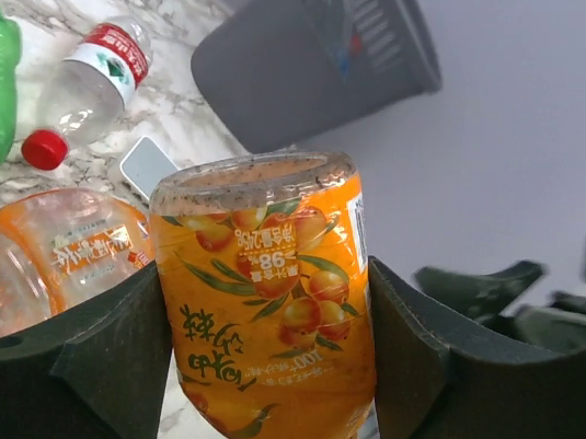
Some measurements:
From where this photo was taken, how far away is the spot at x=409, y=396? Approximately 0.090 m
Need the closer of the spot at x=251, y=35 and the spot at x=104, y=136 to the camera. The spot at x=104, y=136
Work out how far the spot at x=136, y=438 is from the camera's viewpoint. Approximately 0.105 m
From the camera's point of view, is the spot at x=440, y=396 more than 0.17 m away? No
